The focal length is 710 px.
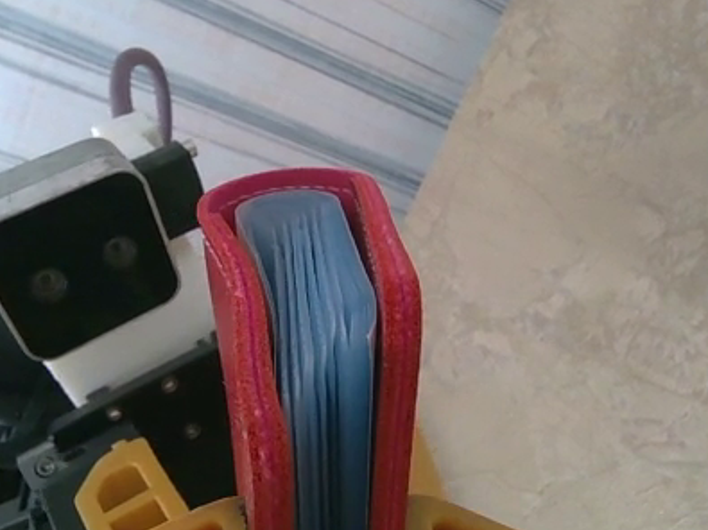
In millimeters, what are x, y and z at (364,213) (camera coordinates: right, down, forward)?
(1, -6, 79)

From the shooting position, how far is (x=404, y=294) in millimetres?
67

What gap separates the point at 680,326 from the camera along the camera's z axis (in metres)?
0.362

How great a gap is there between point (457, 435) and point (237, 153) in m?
0.326

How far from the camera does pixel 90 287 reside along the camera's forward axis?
6.75 inches

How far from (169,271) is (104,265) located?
0.056 ft

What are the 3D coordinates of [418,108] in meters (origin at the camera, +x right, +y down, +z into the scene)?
(0.061, -0.150, 0.681)

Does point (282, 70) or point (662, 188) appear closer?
point (662, 188)

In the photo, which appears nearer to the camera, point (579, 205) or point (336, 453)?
point (336, 453)

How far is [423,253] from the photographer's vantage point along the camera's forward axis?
1.993ft

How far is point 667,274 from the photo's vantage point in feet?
1.240

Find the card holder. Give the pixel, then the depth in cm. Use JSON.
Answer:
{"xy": [307, 389], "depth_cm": 6.5}

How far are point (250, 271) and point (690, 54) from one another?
0.411m

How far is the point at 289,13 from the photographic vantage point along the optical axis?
24.15 inches

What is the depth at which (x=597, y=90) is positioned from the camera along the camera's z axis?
47.1 centimetres

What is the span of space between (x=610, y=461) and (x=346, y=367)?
352 millimetres

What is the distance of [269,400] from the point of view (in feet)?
0.209
